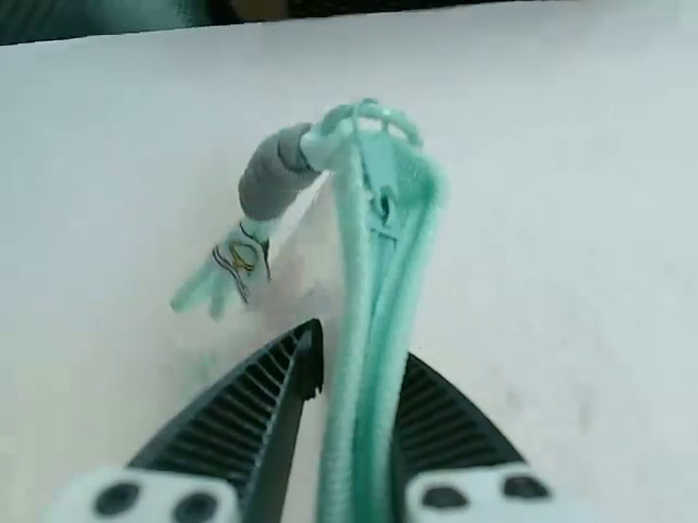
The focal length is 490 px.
The spot at pixel (301, 359) is how far from the camera in cm? Just the number. -> 12.1
closest to cam between the spot at pixel (674, 321) and the spot at pixel (239, 146)? -> spot at pixel (674, 321)
Can you tell how far the spot at pixel (100, 131) is from the camera in cm? Just the number. -> 33.2
Can you tell how far the spot at pixel (546, 362) is from the camera in cm? Just the number. -> 25.3
At what distance from the camera does the spot at pixel (63, 148) appear in cm? Just the number. -> 33.4
The spot at pixel (383, 53) is how far from the camera in cm? Just the number. -> 30.6
